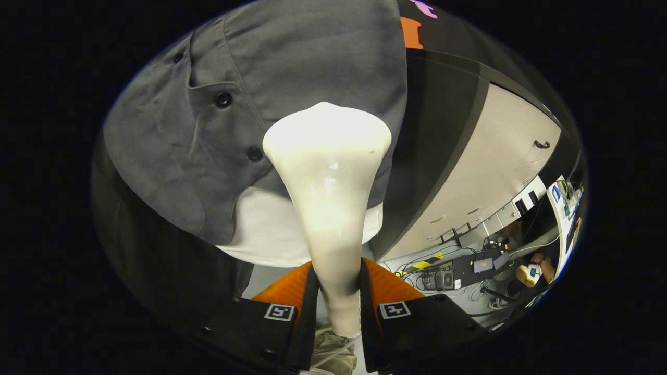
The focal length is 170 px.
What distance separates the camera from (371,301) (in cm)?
7.8

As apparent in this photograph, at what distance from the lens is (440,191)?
0.661 ft

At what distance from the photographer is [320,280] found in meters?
0.118

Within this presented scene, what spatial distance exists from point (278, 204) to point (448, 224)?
0.455 m

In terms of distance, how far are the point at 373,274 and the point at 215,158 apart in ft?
0.648

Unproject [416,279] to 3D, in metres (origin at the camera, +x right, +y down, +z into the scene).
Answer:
(0.559, 0.703, 0.984)

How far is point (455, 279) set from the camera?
1.967ft

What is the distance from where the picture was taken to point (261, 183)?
0.187 m

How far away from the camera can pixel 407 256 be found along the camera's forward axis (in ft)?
3.591

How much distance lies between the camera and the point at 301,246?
320 millimetres

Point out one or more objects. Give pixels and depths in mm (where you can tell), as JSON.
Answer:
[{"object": "white cloth underlayer", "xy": [266, 229], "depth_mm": 263}, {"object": "cream-white glossy plastic garment steamer", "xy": [328, 177], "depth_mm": 116}, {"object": "dark handle", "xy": [543, 146]}, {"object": "dark grey button-front cloth shirt", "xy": [291, 67]}]

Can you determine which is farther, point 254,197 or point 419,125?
point 254,197

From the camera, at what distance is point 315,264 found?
0.123 m

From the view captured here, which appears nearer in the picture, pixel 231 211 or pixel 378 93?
pixel 378 93

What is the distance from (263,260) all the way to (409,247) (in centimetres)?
56.5

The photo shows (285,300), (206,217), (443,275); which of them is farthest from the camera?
(443,275)

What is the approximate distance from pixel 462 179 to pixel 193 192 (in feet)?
1.182

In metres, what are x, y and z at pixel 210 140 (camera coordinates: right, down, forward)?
(-0.129, -0.062, 0.128)
